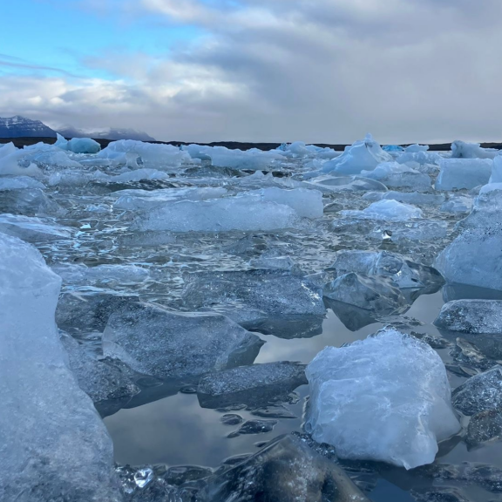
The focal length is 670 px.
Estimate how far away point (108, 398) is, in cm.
158.6
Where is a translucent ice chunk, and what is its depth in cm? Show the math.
Position in the image: (381, 399)
Endpoints: (309, 385), (454, 416)
Span in pixels = √((454 − 309)² + (416 − 385)²) = 148 px
Real span ≈ 31.1 cm
Depth = focal length × real span / span in pixels = 670 × 31.1 / 148 = 140.8 cm
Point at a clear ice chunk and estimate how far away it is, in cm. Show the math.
Position in the image: (178, 342)
Endpoints: (103, 335), (260, 349)
Span in pixels = √((260 − 103)² + (349 − 335)²) = 158 px
Real span ≈ 43.3 cm
Depth = focal length × real span / span in pixels = 670 × 43.3 / 158 = 183.6 cm
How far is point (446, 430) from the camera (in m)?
1.399
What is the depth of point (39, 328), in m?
1.311
